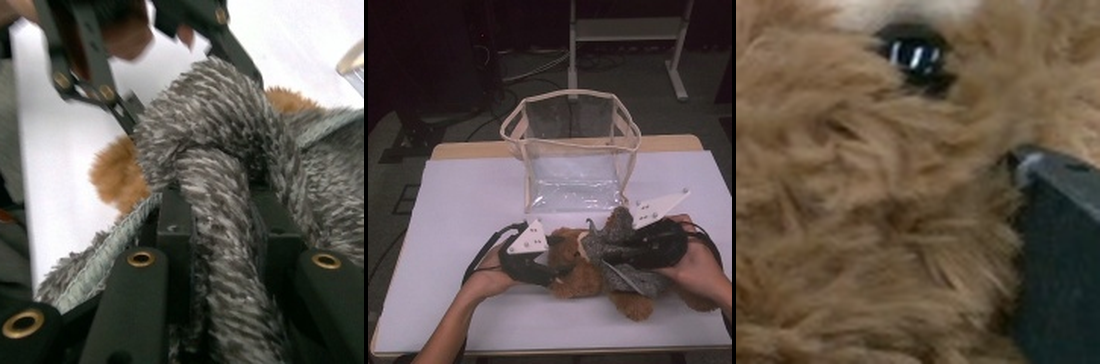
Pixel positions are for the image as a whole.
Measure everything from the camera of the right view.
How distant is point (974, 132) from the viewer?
0.310 feet

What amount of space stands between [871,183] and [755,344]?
0.077 ft

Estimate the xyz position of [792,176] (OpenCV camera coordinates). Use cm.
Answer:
(-1.5, -0.1, 8.9)

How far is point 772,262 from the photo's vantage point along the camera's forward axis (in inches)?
3.47

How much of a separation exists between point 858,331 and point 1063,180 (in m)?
0.029

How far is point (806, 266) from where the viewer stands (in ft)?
0.292

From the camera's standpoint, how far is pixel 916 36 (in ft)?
0.315

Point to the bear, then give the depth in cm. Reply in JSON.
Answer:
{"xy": [820, 234], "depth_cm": 8.9}

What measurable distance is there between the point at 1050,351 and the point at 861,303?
2.2 cm

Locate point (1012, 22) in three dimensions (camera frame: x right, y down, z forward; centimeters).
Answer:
(1.1, -2.0, 9.8)

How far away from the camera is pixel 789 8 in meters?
0.092

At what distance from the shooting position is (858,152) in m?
0.090

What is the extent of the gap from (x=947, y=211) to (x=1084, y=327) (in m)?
0.020

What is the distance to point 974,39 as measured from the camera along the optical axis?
0.097 m

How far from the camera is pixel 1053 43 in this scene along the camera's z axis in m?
0.103
